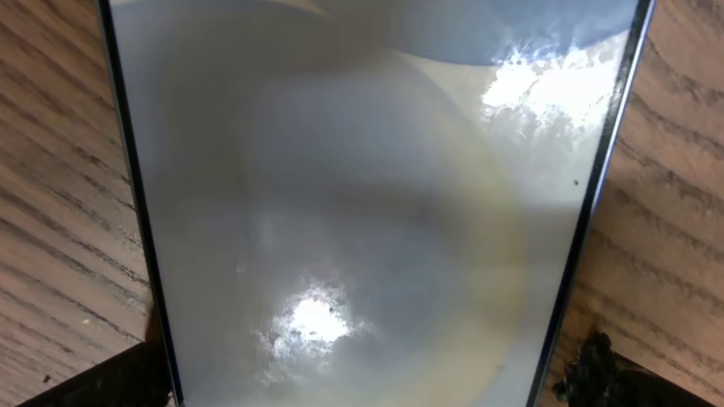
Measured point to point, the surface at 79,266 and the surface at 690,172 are 118 mm apart.
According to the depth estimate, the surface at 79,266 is 88 mm from the camera.
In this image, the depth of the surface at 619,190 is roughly 77 mm.
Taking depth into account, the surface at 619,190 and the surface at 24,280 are 118 mm apart.
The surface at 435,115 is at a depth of 72 mm.
